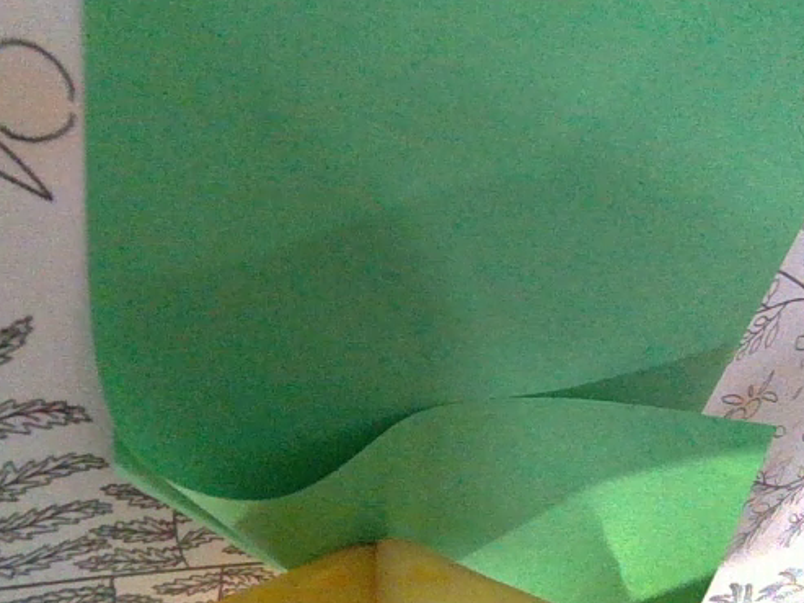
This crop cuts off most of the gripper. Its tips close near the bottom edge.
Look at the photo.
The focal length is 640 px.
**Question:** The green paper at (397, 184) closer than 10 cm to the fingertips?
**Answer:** yep

